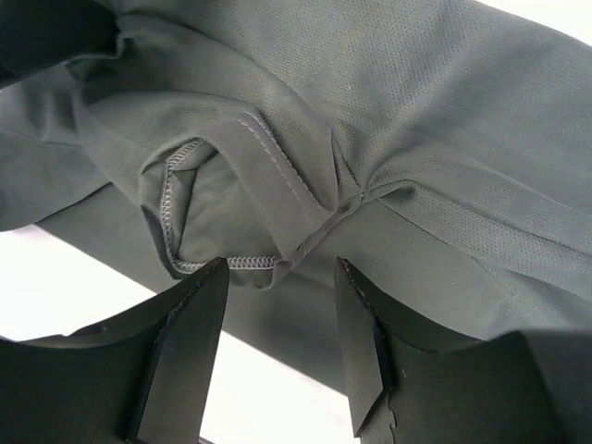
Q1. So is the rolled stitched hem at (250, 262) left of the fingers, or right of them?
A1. Left.

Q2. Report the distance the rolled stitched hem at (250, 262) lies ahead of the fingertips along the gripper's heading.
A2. Roughly 0.028 m.

